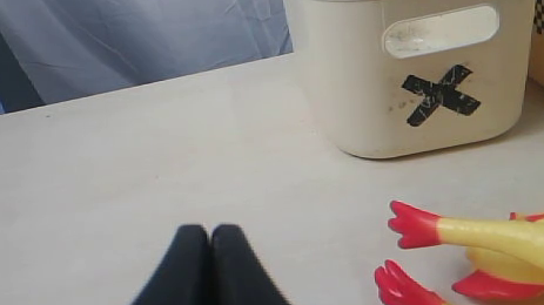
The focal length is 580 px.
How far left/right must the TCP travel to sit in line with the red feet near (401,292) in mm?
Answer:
107 mm to the right.
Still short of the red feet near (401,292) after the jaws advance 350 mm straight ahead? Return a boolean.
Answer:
False
